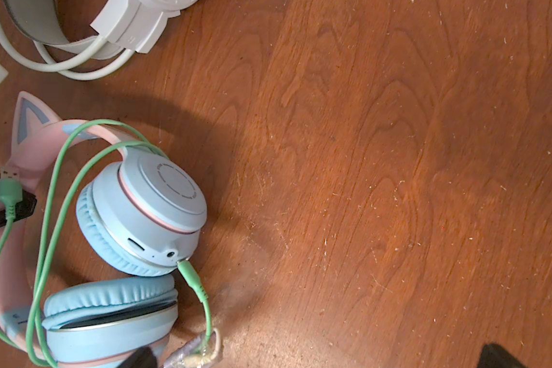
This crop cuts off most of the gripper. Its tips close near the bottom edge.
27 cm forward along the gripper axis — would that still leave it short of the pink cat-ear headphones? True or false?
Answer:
false
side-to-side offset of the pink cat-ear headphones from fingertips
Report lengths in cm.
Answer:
left: 11.2
